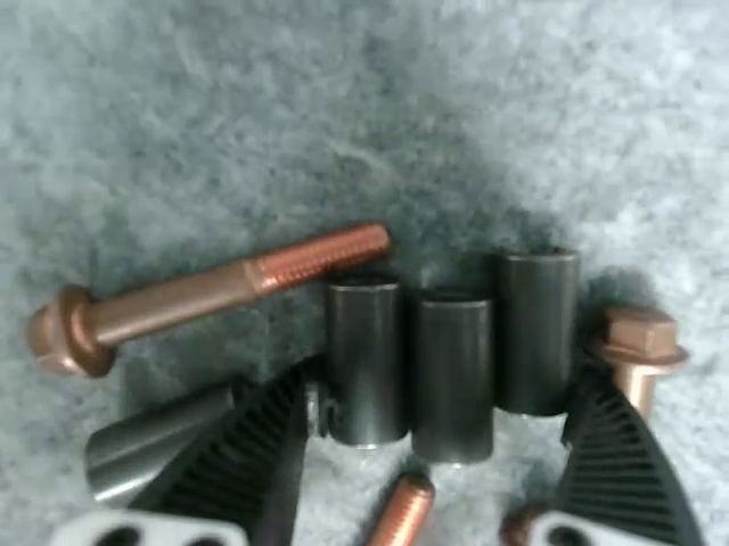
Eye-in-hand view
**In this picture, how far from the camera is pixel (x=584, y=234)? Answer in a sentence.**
In this image, the depth of pixel (x=584, y=234) is roughly 0.109 m.

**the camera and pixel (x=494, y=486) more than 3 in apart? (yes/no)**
Yes

